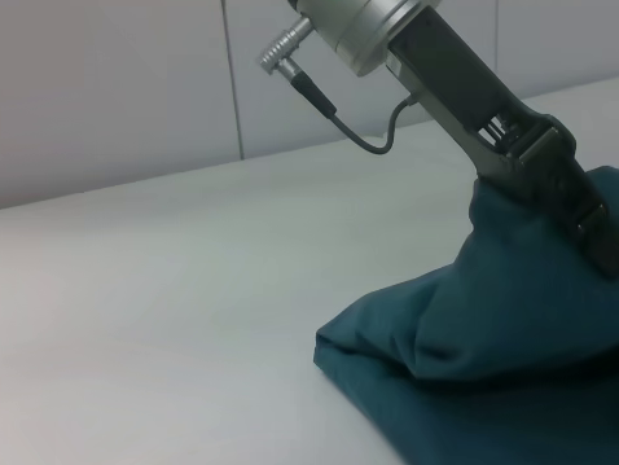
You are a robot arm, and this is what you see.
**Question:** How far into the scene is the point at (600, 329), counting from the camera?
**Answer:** The point at (600, 329) sits about 39.1 centimetres away.

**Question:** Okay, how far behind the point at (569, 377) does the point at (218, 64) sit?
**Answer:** Roughly 46.7 centimetres farther from the camera.

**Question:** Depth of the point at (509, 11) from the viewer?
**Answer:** The camera is 104.2 centimetres from the point at (509, 11).

